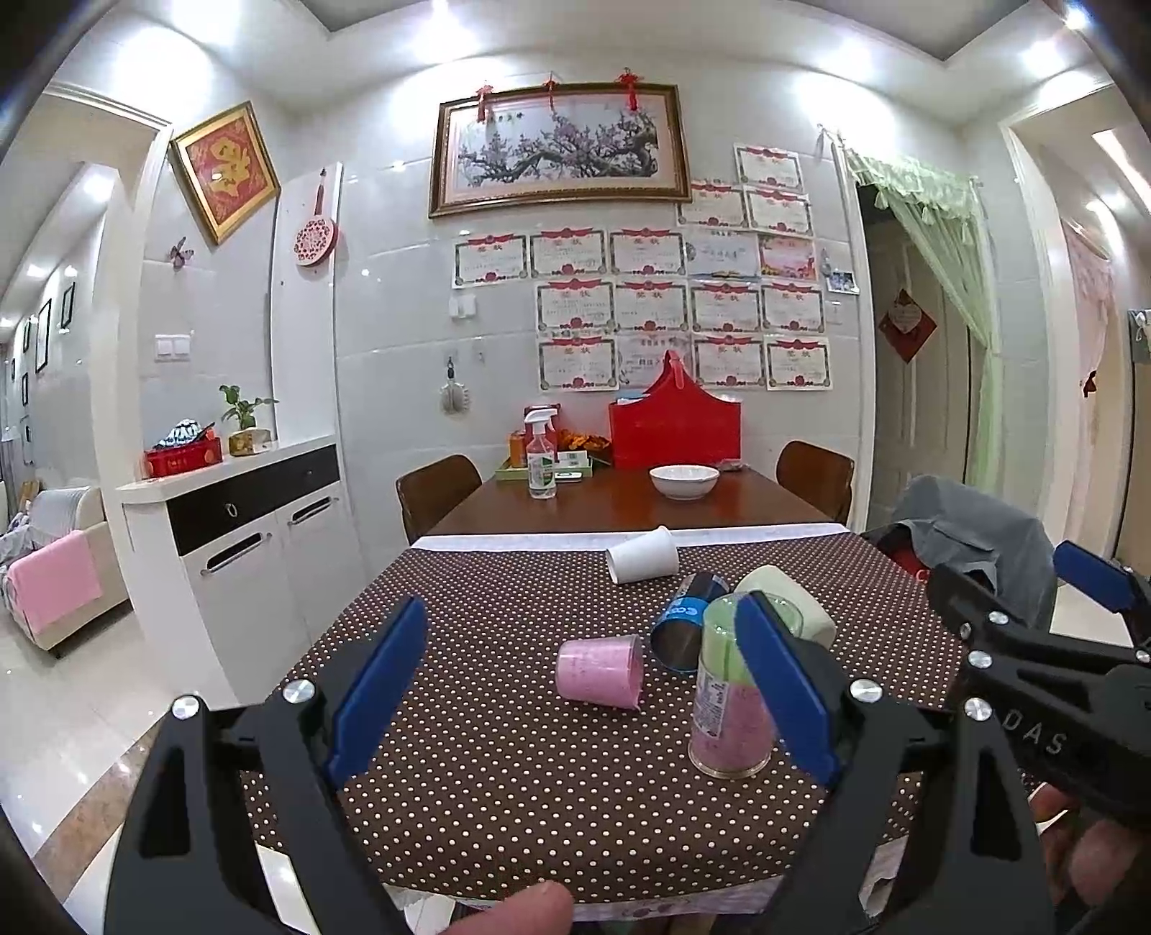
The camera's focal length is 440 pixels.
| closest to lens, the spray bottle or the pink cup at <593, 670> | The pink cup. |
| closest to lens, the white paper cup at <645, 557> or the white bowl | The white paper cup. |
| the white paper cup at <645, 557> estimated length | 9.8 centimeters. |
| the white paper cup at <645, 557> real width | 6.2 centimeters. |
